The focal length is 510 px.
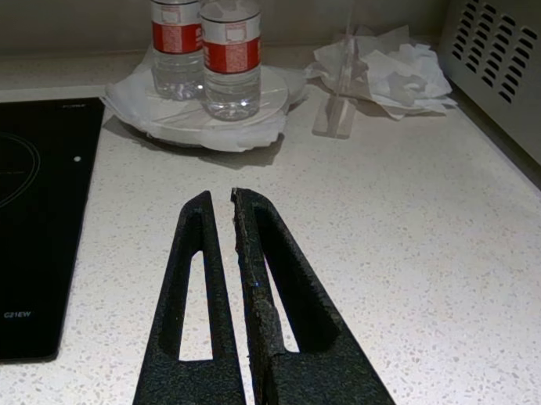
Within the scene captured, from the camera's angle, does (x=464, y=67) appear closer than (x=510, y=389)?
No

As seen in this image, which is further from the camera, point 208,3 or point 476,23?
point 476,23

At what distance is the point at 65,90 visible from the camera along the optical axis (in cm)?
69.1

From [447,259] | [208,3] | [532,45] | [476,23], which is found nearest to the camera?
[447,259]

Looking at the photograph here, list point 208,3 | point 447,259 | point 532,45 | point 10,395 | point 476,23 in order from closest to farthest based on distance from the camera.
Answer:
point 10,395
point 447,259
point 208,3
point 532,45
point 476,23

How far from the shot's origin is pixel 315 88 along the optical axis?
72.7 cm

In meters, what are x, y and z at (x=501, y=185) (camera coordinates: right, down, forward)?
(0.236, -0.017, 0.573)

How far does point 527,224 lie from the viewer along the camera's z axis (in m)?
0.525

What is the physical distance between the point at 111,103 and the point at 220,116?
0.135 meters

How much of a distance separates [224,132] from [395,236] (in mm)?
203

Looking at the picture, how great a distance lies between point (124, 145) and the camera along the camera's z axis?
59.2 cm

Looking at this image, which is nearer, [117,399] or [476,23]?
[117,399]

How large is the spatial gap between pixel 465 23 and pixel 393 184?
25.5cm

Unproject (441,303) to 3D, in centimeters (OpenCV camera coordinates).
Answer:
(13.5, 8.2, 43.2)

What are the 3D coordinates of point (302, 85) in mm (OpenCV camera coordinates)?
(38, -155, 695)

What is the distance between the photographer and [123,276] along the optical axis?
1.388 feet

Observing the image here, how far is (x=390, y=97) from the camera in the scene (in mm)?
668

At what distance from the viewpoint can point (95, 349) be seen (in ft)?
1.187

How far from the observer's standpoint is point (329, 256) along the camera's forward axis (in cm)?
46.5

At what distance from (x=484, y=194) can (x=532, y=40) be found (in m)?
0.166

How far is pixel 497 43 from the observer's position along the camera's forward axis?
24.56 inches

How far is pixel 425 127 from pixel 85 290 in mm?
457

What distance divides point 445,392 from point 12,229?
391 mm
